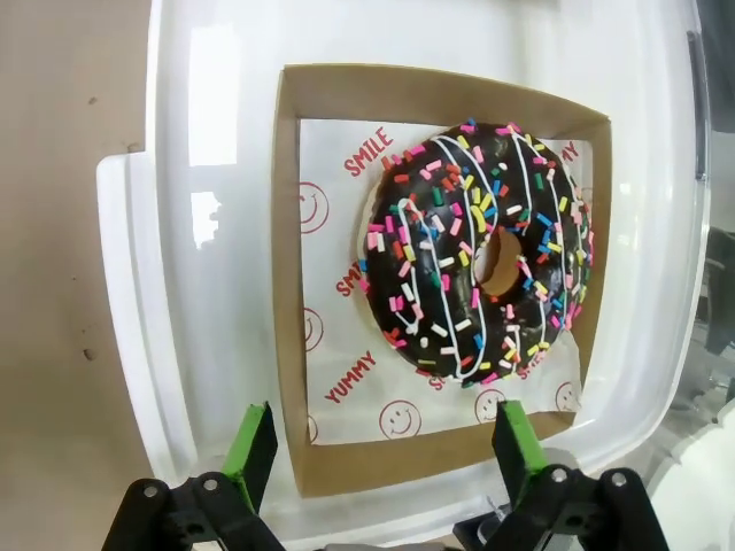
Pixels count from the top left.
The brown cardboard holder at (288, 299) is at a depth of 13.8cm.
The surface at (114, 217) lies at a distance from the brown cardboard holder at (288, 299) of about 6.3cm.
The distance from the camera to the surface at (306, 465) is 14.8cm.
